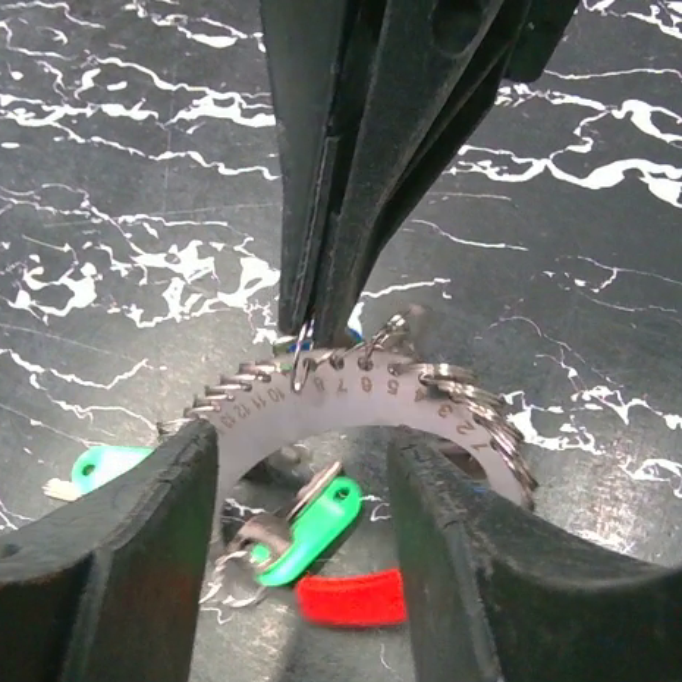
Relative to the gripper, the green tag near 332,512 is on the right.
Projected onto the approach axis, the distance from the fingertips to the green tag near 332,512 comes to 20 mm.
